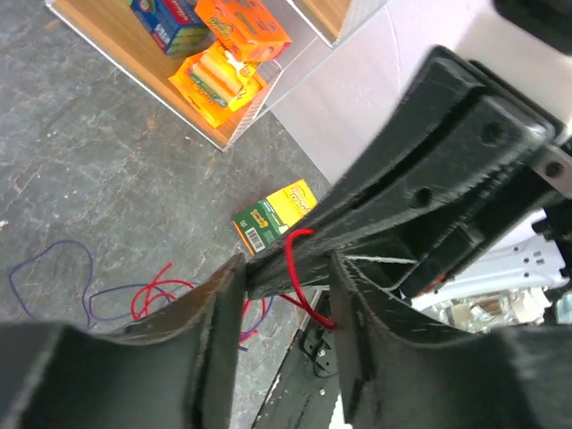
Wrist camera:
Input: what depth is the spot at column 292, row 85 at
Output: about 27.6 inches
Input: Need the closer of the spot at column 502, row 256 and the spot at column 490, row 89 to the camera.
Output: the spot at column 490, row 89
Input: How far apart, point to point, are the spot at column 215, row 366 and the spot at column 292, row 85?
Output: about 27.0 inches
Input: Let me know whether the spot at column 279, row 200 is farther from the camera than 31 inches.
Output: no
Input: So how far away from us is the spot at column 135, row 108 in this picture?
Output: about 19.4 inches
Input: How far do you reckon the spot at column 502, row 256 is from the spot at column 292, row 172?
Output: about 15.1 inches
